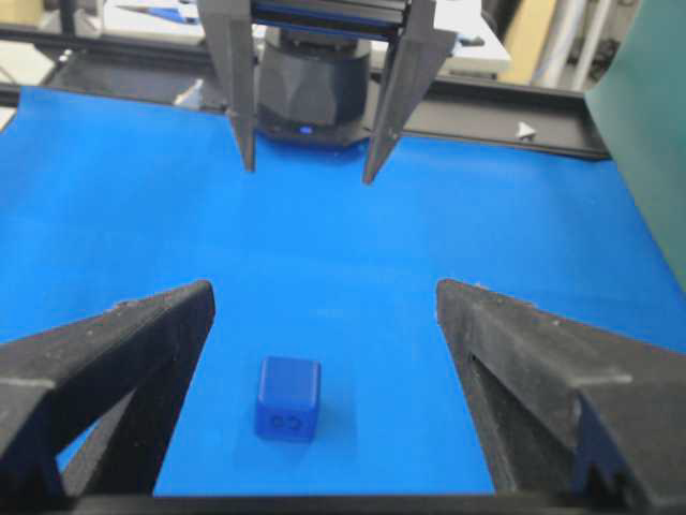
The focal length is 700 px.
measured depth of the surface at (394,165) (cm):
74.9
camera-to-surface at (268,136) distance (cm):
73.6
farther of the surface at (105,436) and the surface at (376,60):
surface at (376,60)
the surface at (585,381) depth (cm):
9.4
